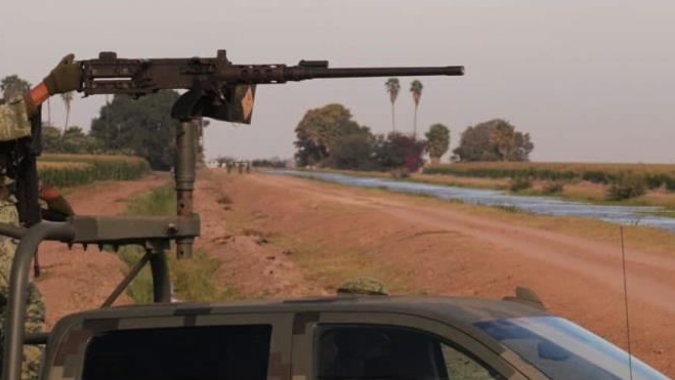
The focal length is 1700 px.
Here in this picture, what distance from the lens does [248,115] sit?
8.56 metres

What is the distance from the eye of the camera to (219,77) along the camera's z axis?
829 cm

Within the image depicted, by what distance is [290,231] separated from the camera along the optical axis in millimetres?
48721

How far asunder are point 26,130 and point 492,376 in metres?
2.65

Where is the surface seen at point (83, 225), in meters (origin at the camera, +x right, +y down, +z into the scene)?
(-0.95, 0.13, 6.37)

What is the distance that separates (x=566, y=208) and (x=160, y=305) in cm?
5829

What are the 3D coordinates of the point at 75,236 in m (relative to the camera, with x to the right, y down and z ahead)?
(-0.99, 0.17, 6.37)

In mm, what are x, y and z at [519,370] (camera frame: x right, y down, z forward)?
(577, 570, 5403)

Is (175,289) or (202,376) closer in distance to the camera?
(202,376)

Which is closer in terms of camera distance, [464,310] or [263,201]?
[464,310]

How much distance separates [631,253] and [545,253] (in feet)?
5.52

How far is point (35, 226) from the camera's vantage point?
241 inches

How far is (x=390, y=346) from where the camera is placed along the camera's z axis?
562cm

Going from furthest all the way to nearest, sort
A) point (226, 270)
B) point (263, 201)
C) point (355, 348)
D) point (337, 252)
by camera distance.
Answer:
point (263, 201) > point (337, 252) > point (226, 270) > point (355, 348)

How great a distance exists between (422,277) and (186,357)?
940 inches

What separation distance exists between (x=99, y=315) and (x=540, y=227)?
3842 cm

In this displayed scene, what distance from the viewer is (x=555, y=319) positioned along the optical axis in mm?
6343

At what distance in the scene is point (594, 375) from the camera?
5.76 metres

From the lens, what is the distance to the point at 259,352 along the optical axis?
565cm

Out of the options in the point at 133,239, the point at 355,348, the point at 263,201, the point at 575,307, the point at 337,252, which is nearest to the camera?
the point at 355,348

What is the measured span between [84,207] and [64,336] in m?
58.2

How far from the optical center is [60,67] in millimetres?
7470

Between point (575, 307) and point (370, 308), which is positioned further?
point (575, 307)
